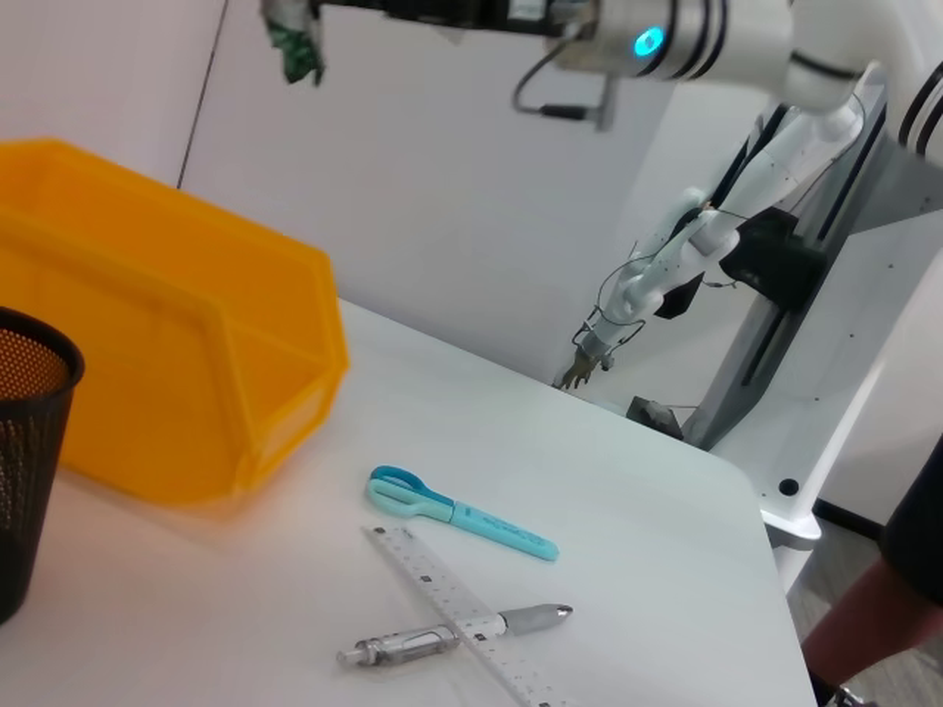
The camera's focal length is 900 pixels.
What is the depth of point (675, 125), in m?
2.66
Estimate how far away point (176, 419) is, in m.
0.43
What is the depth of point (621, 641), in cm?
49.9
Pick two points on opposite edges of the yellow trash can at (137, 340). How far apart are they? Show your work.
True size ≈ 17.4 cm
Edge pixels: (80, 475), (198, 198)
Apparent size = √((198 - 80)² + (475 - 198)²) = 301 px
